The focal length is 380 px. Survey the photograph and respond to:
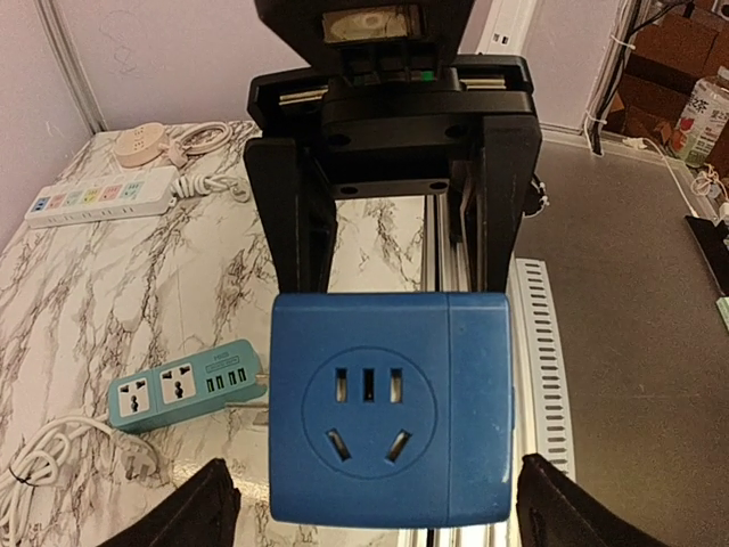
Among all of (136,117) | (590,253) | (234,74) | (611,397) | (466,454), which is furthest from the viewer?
(136,117)

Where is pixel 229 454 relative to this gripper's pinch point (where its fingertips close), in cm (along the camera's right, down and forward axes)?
(-12.9, 10.2, 21.3)

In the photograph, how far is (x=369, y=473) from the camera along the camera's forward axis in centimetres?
8.0

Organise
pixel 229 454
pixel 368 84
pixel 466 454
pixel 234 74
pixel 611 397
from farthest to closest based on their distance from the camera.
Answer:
1. pixel 234 74
2. pixel 611 397
3. pixel 229 454
4. pixel 368 84
5. pixel 466 454

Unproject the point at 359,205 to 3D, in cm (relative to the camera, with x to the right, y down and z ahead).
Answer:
(-1.6, -9.6, 48.7)

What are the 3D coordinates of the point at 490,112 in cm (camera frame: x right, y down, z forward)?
(3.7, -5.2, 10.7)

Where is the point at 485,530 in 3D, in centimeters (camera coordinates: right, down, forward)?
(9.5, 20.8, 26.6)

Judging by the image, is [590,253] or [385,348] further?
[590,253]

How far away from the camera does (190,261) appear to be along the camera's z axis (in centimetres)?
43.5

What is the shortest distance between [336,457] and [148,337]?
377 millimetres

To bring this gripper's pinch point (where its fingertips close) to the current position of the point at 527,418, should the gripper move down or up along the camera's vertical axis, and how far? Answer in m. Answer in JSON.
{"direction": "down", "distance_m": 0.074}

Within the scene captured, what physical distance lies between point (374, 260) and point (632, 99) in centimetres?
181.6

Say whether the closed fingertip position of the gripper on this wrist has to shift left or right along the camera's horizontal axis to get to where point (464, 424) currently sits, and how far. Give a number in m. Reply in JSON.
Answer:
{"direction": "right", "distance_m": 0.020}

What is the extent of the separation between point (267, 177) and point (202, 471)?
9.0 centimetres

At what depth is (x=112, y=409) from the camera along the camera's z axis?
29.4 centimetres

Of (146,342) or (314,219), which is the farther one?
(146,342)

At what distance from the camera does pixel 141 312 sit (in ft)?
1.28

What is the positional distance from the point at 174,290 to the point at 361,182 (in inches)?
13.54

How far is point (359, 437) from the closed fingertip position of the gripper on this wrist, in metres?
0.02

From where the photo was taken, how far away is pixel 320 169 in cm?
14.6

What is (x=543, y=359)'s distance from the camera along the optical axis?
358 mm

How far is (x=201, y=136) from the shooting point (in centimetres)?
59.9

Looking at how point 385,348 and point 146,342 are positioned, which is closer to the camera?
point 385,348

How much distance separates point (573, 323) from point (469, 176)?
0.33 m

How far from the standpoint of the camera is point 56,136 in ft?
1.83

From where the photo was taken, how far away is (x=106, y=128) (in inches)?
26.68

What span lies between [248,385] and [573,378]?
0.31 m
